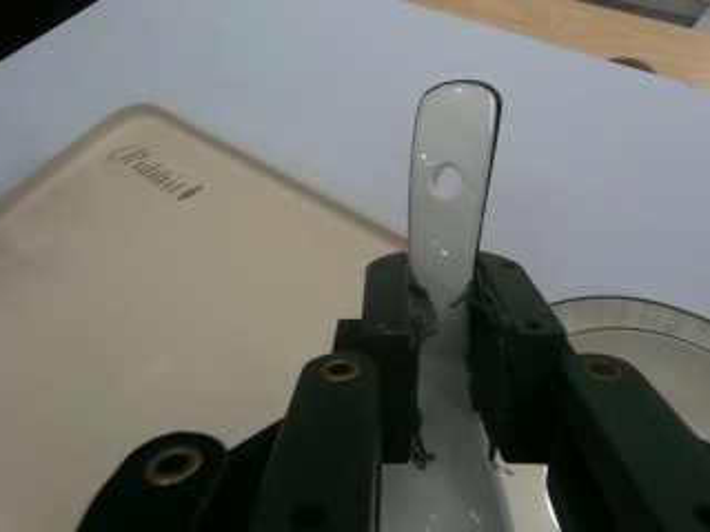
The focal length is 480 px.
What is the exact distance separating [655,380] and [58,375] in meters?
0.336

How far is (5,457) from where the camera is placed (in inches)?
11.40

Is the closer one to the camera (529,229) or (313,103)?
(529,229)

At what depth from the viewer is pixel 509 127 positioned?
0.347 meters

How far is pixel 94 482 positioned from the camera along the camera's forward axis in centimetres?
27.1

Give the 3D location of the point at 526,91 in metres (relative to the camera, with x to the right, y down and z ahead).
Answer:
(0.134, -0.136, 0.364)

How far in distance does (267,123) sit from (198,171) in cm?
6.9

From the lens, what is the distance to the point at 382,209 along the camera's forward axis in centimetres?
33.1

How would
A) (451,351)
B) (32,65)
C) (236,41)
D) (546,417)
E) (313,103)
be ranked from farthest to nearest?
(32,65), (236,41), (313,103), (451,351), (546,417)

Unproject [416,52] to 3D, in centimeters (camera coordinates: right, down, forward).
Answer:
(5.4, -18.7, 41.6)

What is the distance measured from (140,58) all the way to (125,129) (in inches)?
4.09

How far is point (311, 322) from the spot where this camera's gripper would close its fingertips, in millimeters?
190

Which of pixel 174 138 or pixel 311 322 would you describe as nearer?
pixel 311 322

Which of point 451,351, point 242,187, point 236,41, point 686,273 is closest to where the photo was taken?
point 451,351

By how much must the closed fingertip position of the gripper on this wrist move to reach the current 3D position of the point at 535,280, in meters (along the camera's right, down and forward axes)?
(0.089, 0.002, 0.169)

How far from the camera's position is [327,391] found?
66mm

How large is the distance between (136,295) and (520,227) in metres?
0.255

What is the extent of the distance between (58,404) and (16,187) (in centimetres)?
19.7

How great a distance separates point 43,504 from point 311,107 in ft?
1.041

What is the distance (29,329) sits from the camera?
0.335 meters

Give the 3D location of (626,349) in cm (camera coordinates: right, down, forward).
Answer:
(13.2, 4.0, 22.2)

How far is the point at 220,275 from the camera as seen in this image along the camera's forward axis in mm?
326

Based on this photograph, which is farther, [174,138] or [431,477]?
[174,138]

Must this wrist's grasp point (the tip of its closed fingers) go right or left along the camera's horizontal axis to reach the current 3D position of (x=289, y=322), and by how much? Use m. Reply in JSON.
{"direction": "left", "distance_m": 0.058}

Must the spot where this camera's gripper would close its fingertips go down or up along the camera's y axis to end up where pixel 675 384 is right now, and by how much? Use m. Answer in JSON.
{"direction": "down", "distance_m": 0.049}

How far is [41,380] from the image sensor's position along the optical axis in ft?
1.025

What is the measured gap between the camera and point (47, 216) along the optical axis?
0.391 m
